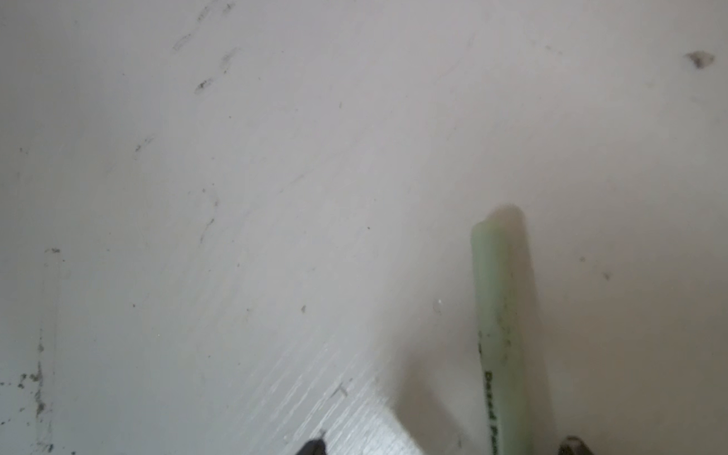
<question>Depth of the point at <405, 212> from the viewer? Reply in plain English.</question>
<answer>I'd say 119 millimetres.</answer>
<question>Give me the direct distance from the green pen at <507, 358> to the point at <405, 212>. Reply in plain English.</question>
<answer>It comes to 52 millimetres.</answer>
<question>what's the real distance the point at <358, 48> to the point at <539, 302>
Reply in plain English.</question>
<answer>They're about 100 millimetres apart.</answer>
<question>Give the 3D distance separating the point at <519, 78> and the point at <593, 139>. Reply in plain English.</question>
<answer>The distance is about 28 millimetres.</answer>
